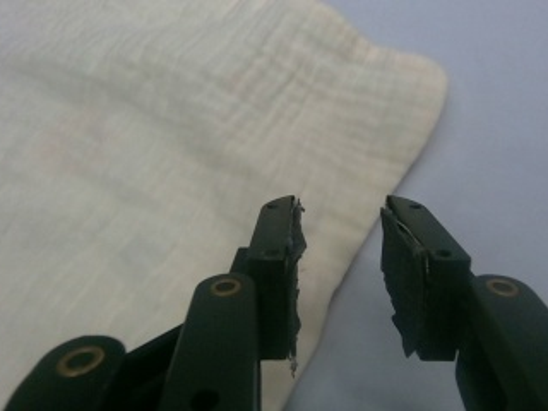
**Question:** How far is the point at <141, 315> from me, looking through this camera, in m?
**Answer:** Maybe 0.115 m.

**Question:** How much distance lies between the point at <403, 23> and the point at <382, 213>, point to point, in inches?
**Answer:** Estimated: 5.1 in.

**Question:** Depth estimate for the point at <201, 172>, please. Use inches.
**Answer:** 6.2 in from the camera.

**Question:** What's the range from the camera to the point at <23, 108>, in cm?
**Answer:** Maybe 18.8 cm.

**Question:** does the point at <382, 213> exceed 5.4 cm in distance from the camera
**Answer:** Yes

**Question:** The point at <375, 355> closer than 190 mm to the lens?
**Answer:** Yes

